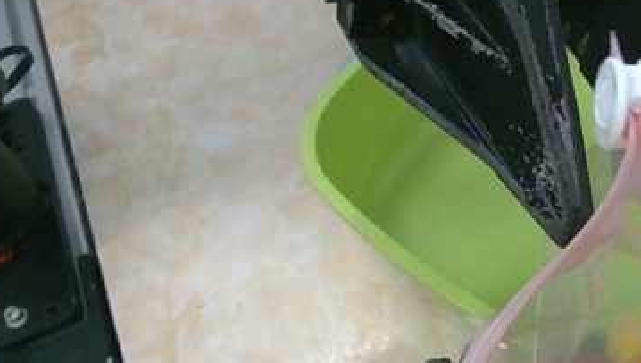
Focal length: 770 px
Next: pixel (407, 11) or pixel (361, 74), which is closer to the camera?
(A) pixel (361, 74)
(B) pixel (407, 11)
B
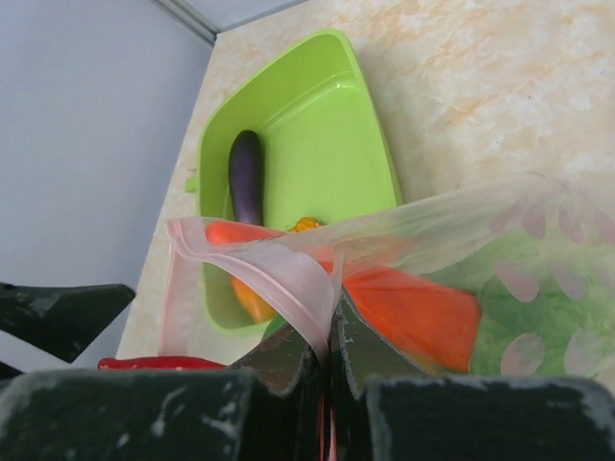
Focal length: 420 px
Next: pixel (547, 54) or pixel (46, 241), which is closer to the camera?
(A) pixel (46, 241)
(B) pixel (547, 54)
B
